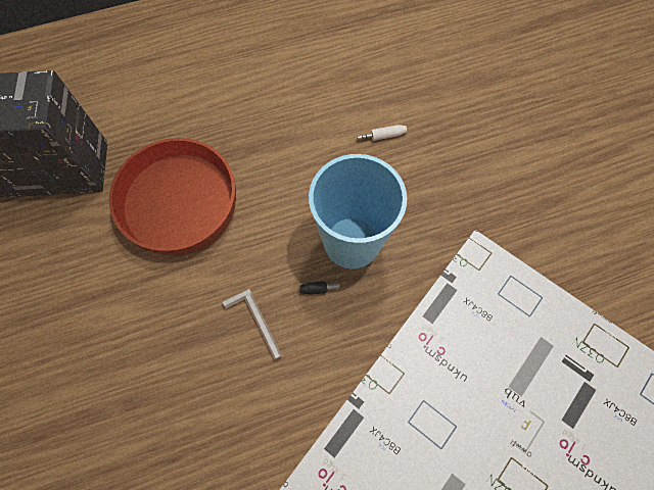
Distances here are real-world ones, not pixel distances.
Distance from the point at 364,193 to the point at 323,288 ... 3.2 in
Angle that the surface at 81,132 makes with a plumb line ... 0 deg
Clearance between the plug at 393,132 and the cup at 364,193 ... 2.9 in
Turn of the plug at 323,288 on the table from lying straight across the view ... 5 deg
